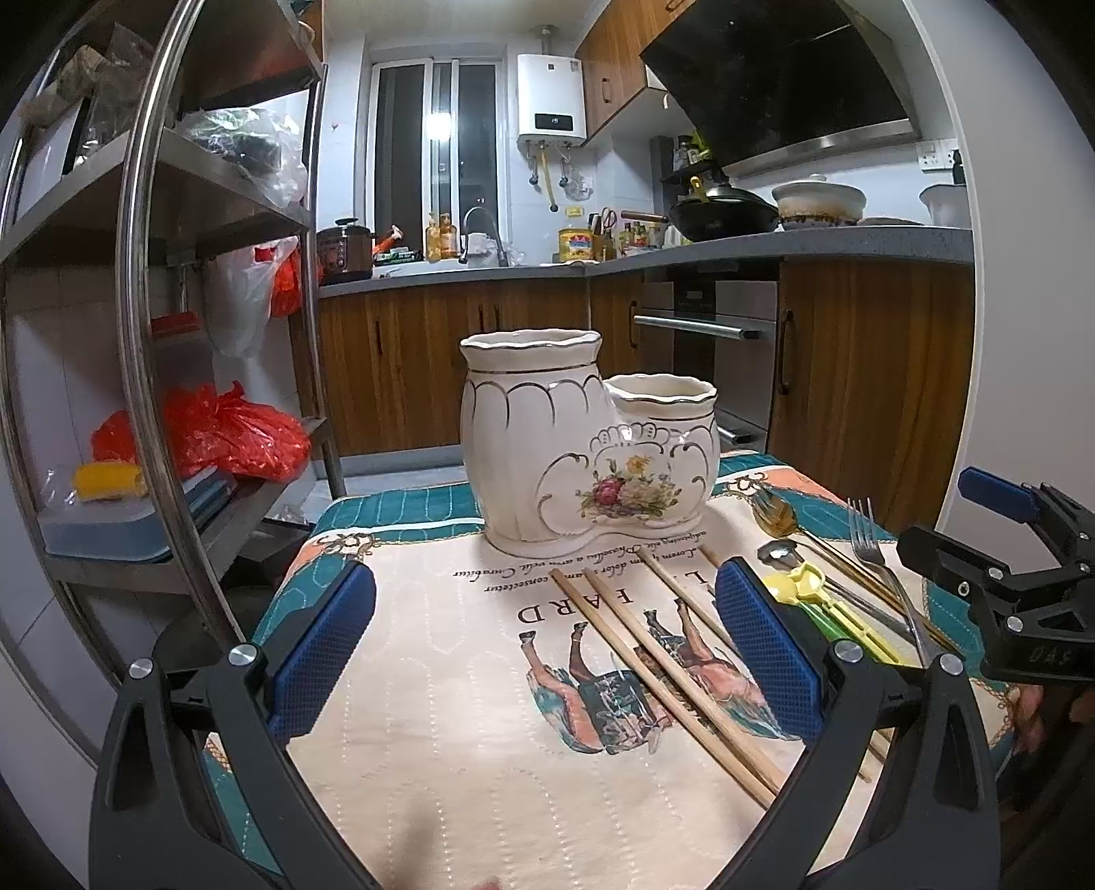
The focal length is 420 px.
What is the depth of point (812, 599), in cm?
19.2
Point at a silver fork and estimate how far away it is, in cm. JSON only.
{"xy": [883, 569], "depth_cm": 20.2}
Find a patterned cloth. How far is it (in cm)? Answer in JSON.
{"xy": [439, 685], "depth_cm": 16.1}
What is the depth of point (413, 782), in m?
0.113
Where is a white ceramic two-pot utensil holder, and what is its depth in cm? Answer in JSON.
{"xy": [589, 446], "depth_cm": 23.3}
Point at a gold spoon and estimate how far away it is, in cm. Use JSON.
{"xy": [777, 517], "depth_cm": 26.5}
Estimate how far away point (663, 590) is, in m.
0.222
